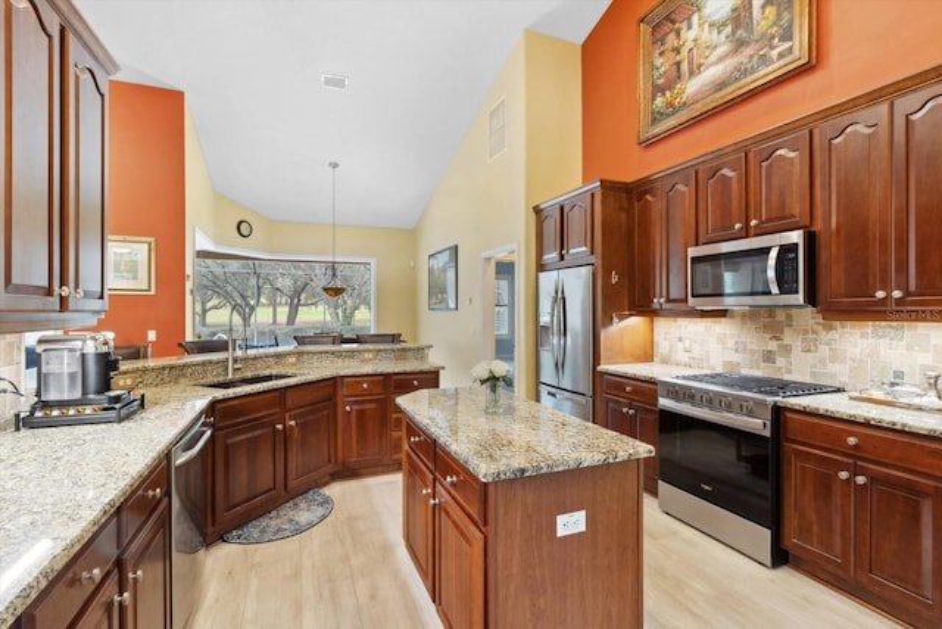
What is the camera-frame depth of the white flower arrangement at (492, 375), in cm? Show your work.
Edges: (471, 371), (512, 374)
Real size across the view ≈ 19.3 cm
Size in the image = √((512 - 471)² + (374 - 371)²) = 41 px
Focal length ≈ 460 px
Distance = focal length × real size / size in the image = 460 × 19.3 / 41 = 216.5 cm
